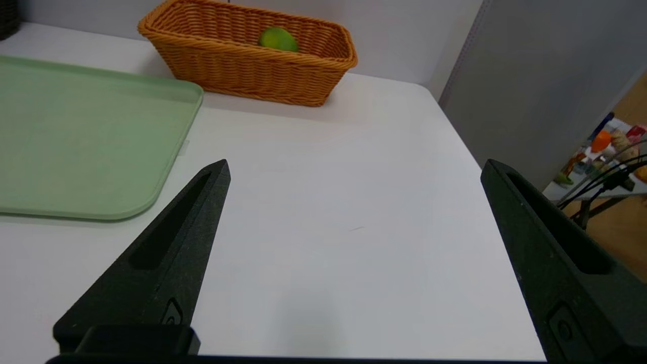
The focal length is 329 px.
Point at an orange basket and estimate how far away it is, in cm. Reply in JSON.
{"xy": [252, 77], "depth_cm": 46.3}
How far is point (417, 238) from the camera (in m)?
0.338
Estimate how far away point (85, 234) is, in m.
0.270
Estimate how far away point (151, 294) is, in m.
0.066
